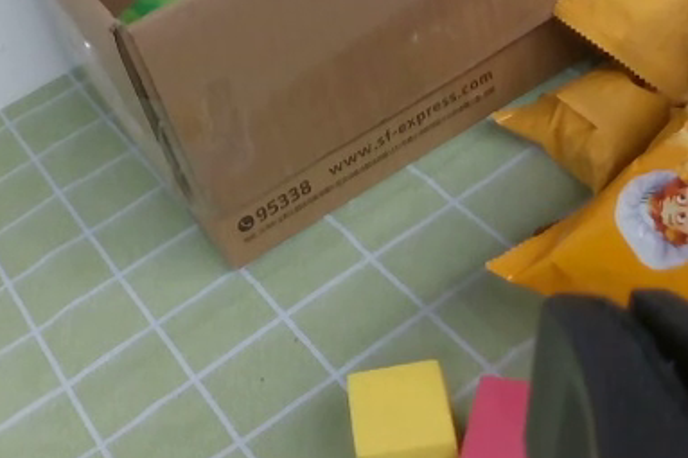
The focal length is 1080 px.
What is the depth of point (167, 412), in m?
0.466
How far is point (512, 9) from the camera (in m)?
0.502
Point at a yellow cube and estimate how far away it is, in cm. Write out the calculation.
Location: (401, 410)
Endpoints: (354, 444), (453, 427)
Span in pixels = √((453 - 354)² + (444 - 427)²) = 100 px
True span ≈ 3.5 cm
Distance from the camera = focal length × true span / span in pixels = 1080 × 3.5 / 100 = 37.8 cm
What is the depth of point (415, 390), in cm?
39.7
